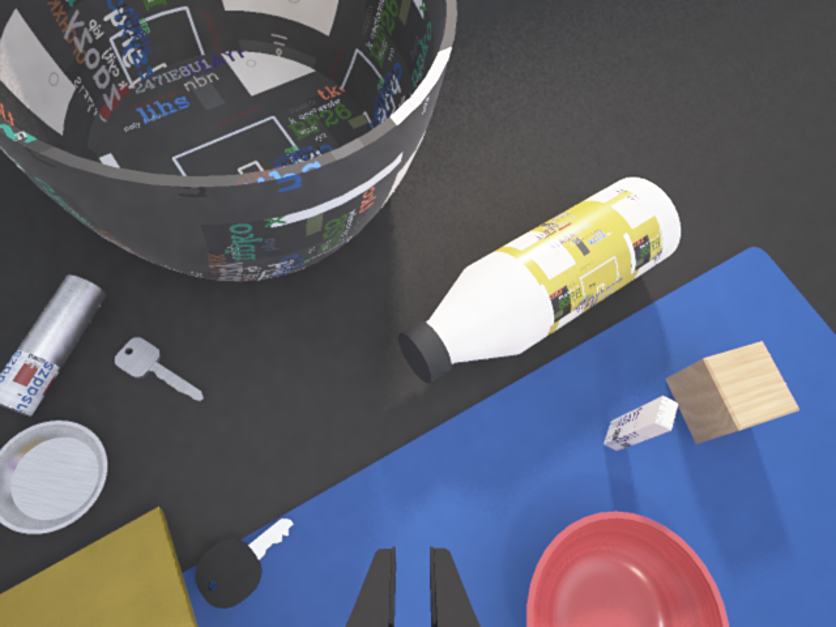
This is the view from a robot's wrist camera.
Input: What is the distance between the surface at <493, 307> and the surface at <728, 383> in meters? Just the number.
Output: 0.133
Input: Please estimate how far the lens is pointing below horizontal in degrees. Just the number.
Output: 65
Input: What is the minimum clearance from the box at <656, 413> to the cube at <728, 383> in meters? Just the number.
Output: 0.038
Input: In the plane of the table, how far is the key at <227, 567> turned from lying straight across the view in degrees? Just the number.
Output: 40
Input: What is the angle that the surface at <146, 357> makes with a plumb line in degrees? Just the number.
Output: 90
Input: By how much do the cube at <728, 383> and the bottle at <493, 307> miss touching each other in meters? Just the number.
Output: 0.057
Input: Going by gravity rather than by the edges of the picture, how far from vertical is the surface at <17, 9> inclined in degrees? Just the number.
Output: 6
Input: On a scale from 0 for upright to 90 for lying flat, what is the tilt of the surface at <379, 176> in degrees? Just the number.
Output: 4
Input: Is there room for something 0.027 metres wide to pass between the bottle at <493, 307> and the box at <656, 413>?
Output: Yes
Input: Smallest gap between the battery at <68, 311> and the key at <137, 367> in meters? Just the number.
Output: 0.020
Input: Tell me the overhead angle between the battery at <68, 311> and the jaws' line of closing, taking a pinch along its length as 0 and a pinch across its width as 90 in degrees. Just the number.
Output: 72
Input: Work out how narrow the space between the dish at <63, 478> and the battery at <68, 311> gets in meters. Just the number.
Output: 0.007
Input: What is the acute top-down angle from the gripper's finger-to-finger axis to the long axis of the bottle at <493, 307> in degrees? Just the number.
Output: 34
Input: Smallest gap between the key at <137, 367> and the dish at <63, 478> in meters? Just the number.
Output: 0.033
